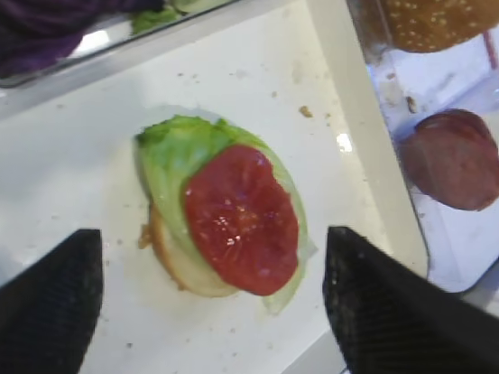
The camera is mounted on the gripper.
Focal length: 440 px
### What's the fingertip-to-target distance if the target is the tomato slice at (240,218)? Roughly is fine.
approximately 4 inches

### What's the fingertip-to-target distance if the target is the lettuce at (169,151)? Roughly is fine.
approximately 4 inches

